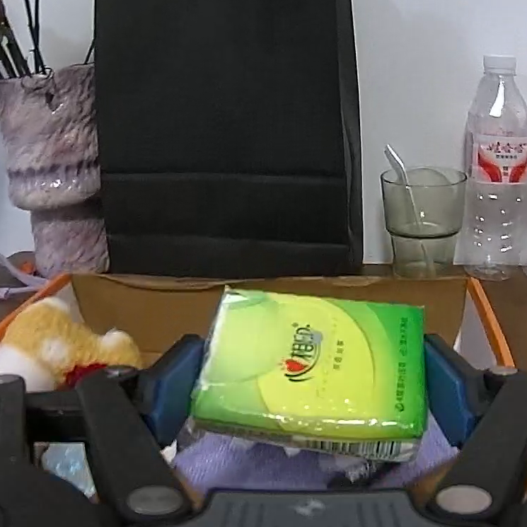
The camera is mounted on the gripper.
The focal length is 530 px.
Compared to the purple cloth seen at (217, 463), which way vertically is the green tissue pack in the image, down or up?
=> Up
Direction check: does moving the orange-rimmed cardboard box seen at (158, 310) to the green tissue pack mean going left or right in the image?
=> Right
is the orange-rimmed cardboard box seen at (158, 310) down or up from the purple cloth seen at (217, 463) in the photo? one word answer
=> Up
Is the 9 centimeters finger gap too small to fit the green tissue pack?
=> Nope
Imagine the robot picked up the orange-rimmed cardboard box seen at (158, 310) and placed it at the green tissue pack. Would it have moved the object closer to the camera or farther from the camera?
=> Closer
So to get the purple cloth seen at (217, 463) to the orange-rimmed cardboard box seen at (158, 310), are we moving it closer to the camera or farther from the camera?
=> Farther
